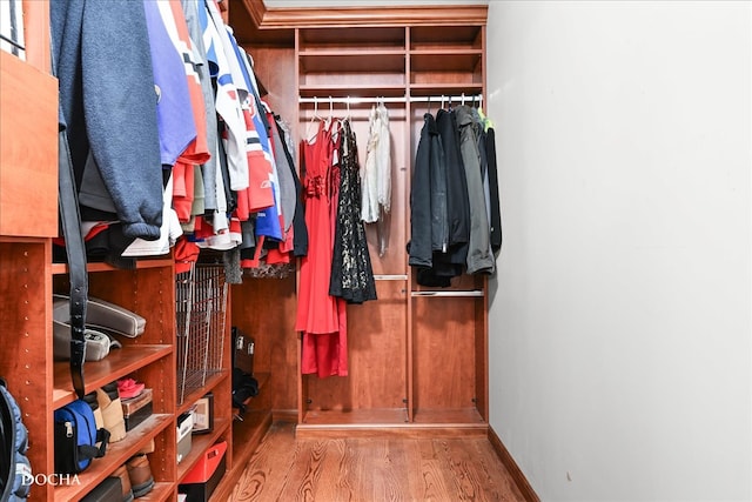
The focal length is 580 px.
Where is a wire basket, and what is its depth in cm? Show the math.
Pixel: (200, 326)
Endpoints: (181, 403), (205, 265)
Apparent size = sqrt((205 - 181)^2 + (403 - 265)^2) = 140 px
Real size: about 61.7 cm
Distance = focal length * real size / apparent size = 580 * 61.7 / 140 = 255.6 cm
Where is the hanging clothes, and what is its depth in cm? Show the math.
Pixel: (319, 267)
Endpoints: (319, 124), (323, 375)
Apparent size = sqrt((323 - 319)^2 + (375 - 124)^2) = 251 px
Real size: about 139.7 cm
Distance = focal length * real size / apparent size = 580 * 139.7 / 251 = 322.8 cm
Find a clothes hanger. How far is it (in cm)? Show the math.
Pixel: (313, 121)
Endpoints: (309, 142), (317, 98)
Apparent size = sqrt((317 - 309)^2 + (142 - 98)^2) = 45 px
Real size: about 27.3 cm
Distance = focal length * real size / apparent size = 580 * 27.3 / 45 = 351.9 cm
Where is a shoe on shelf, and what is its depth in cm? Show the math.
Pixel: (112, 414)
Endpoints: (102, 388), (120, 440)
Apparent size = sqrt((120 - 102)^2 + (440 - 388)^2) = 55 px
Real size: about 17.9 cm
Distance = focal length * real size / apparent size = 580 * 17.9 / 55 = 188.8 cm
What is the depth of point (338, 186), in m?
3.190
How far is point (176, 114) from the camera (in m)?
1.694
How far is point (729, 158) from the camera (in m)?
1.403
